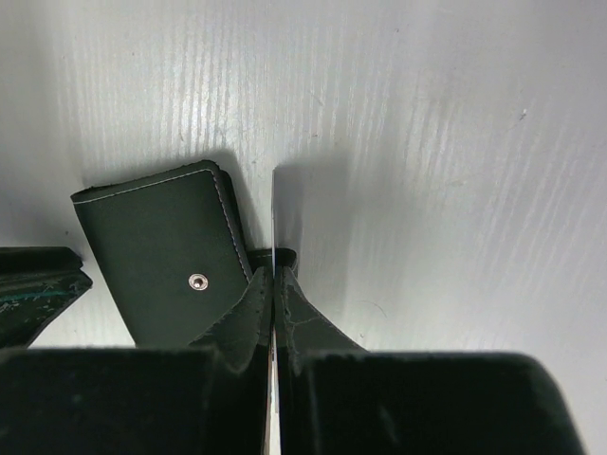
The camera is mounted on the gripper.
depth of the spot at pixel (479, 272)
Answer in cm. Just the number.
18.2
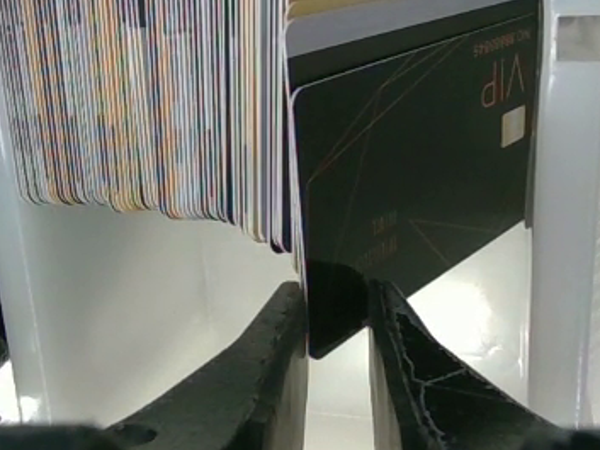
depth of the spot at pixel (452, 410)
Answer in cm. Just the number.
8.2
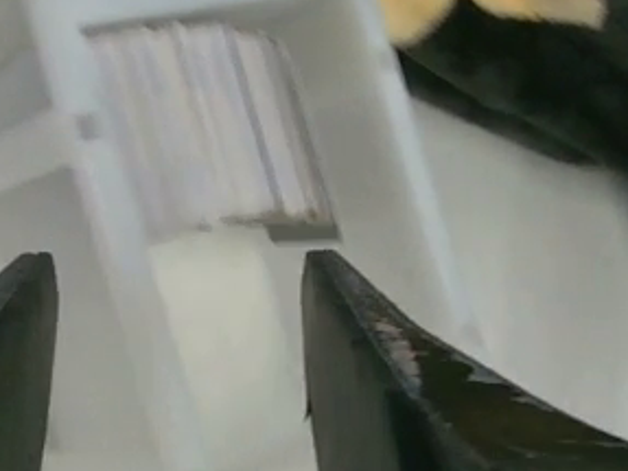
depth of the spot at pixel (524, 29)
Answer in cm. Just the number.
36.4
